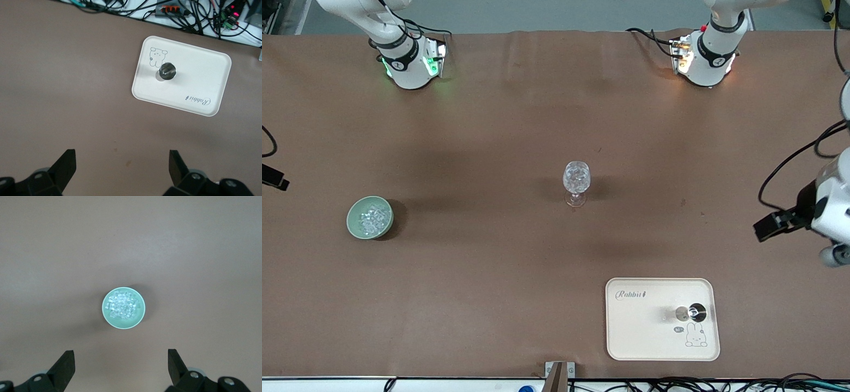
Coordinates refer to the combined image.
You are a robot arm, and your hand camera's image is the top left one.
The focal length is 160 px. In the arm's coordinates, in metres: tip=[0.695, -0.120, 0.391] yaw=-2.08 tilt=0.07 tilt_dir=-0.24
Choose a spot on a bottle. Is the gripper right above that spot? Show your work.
Bottle: pixel (167, 70)
Spot straight below the gripper: (131, 114)
Error right in the image ≈ 0.102 m
Error up in the image ≈ 0.133 m
Image right, in the arm's axes = (cos(yaw), sin(yaw)) = (cos(-2.08), sin(-2.08)) = (-0.487, -0.873)
Image up, in the arm's axes = (-sin(yaw), cos(yaw)) = (0.873, -0.487)
Move = error right × image right + error up × image up = 0.102 × (-0.487, -0.873) + 0.133 × (0.873, -0.487) = (0.066, -0.154) m
Goal = tip + move = (0.695, -0.120) + (0.066, -0.154) = (0.761, -0.274) m
Distance to move = √(0.066² + (-0.154)²) = 0.168 m
Lined up (within 0.02 m)? 0.168 ≥ 0.02, so no
